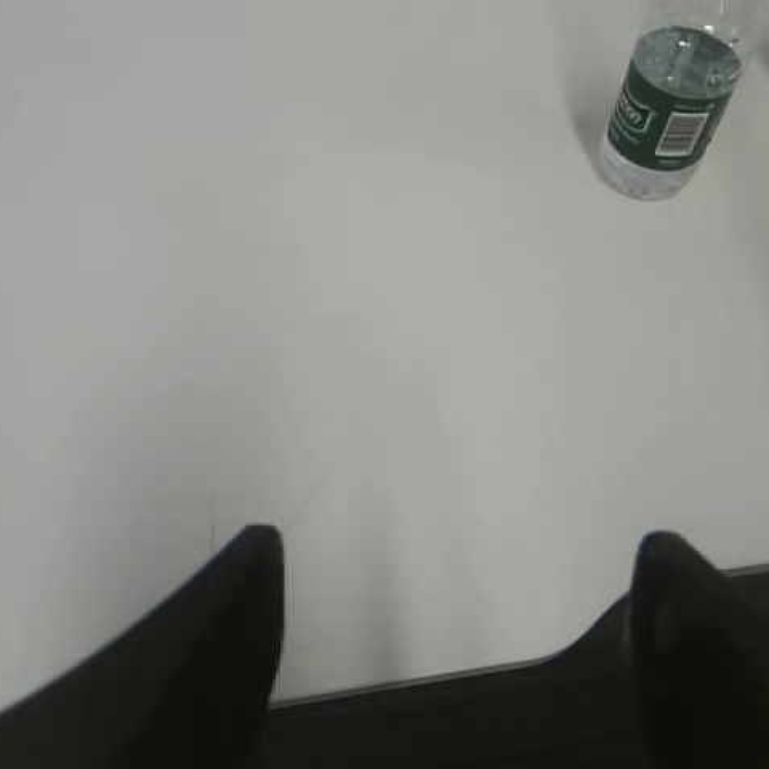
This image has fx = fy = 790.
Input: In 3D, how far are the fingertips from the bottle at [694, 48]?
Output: About 32.7 cm.
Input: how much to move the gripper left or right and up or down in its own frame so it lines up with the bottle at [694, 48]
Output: Right 11.0 cm / up 7.5 cm.
